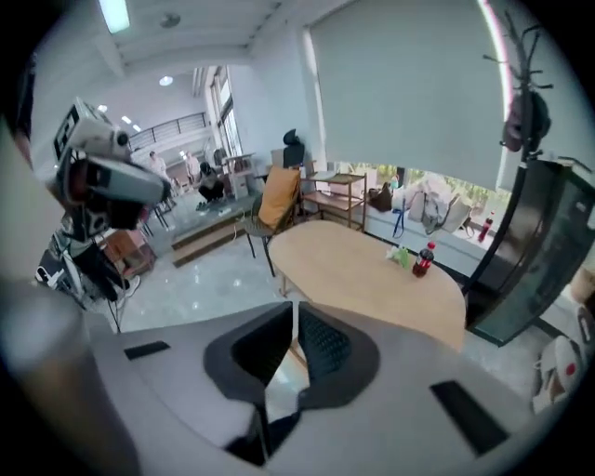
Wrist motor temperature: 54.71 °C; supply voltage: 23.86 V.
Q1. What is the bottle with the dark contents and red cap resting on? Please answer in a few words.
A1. On the wooden table

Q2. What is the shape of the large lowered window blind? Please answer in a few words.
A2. Roughly rectangular

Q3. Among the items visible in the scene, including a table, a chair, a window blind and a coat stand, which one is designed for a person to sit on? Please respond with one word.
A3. Chair

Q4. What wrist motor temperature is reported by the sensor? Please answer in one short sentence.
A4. The reported wrist motor temperature is 54.71 °C.

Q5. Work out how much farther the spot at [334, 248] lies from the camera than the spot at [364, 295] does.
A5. 25.2cm

